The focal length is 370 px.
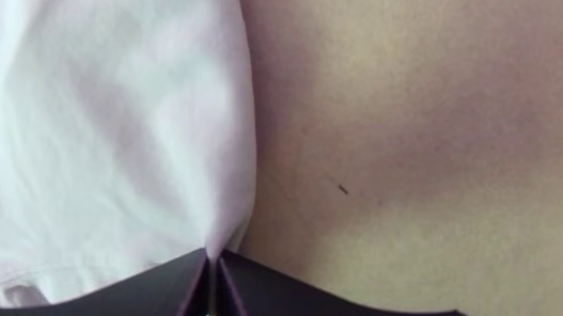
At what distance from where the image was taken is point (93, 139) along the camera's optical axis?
0.115 metres

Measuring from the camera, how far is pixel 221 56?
3.87 inches

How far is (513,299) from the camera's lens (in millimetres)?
105

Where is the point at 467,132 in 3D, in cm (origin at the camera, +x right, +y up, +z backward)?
(5.5, 0.7, -9.7)

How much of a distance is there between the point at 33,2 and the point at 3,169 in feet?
0.259

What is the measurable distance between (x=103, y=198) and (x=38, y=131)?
0.125 feet

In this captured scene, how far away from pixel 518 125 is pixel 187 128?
3.94 inches

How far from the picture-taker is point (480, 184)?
0.100m

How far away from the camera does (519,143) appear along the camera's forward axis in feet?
0.308

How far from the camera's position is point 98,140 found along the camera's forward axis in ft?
0.377

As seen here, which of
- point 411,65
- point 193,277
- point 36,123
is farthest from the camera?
point 36,123

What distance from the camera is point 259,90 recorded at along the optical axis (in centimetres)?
10.6

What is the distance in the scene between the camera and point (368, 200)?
0.110 m

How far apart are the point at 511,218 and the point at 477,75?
4.6 centimetres

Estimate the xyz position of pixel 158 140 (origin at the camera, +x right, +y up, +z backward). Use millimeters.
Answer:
(-38, 6, -111)

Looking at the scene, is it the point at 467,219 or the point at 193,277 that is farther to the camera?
the point at 467,219

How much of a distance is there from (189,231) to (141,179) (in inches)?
0.93

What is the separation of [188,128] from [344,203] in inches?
2.06

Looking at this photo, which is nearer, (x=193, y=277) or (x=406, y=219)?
(x=193, y=277)

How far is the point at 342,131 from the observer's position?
0.106m

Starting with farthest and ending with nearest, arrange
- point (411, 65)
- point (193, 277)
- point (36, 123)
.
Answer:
point (36, 123) > point (411, 65) > point (193, 277)

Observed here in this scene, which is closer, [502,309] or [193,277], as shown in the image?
[193,277]

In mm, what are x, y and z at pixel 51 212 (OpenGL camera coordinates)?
(-96, -24, -132)
